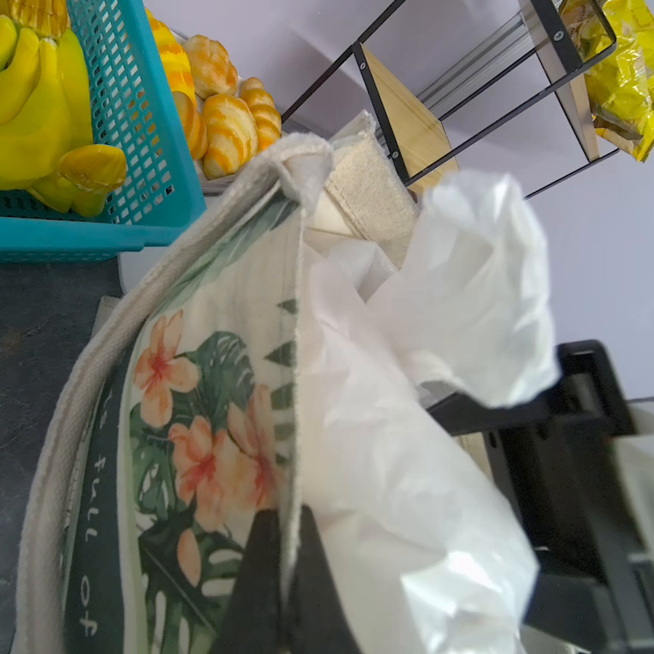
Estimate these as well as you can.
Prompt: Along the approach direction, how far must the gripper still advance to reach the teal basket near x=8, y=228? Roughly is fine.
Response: 5 in

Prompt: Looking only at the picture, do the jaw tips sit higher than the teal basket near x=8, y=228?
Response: no

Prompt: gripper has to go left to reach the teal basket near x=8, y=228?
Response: yes

